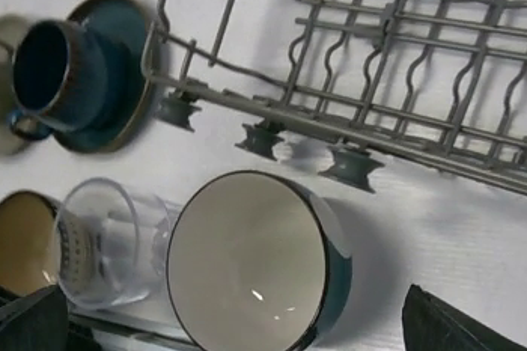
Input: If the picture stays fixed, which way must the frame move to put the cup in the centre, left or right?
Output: left
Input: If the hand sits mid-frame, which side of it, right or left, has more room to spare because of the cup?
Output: right
